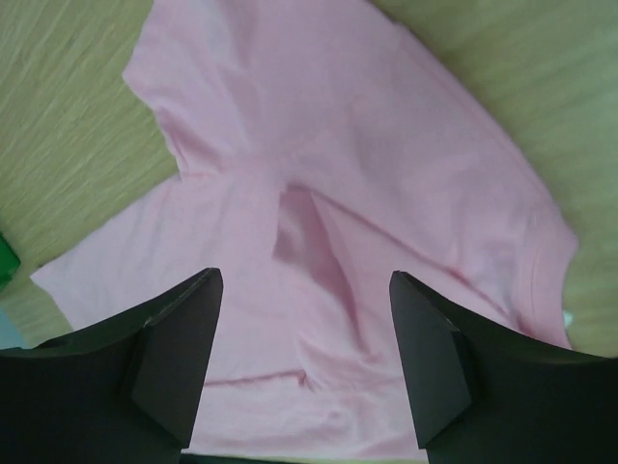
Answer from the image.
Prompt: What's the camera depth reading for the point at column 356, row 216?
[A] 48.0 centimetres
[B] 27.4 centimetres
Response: B

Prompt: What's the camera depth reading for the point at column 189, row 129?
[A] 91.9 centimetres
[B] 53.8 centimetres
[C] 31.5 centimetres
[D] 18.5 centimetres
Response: C

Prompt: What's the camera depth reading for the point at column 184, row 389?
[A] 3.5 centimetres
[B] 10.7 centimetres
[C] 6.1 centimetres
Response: B

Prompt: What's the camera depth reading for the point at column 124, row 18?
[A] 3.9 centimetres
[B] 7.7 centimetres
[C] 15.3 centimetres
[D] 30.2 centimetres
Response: D

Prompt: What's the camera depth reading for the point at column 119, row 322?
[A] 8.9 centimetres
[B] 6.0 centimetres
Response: A

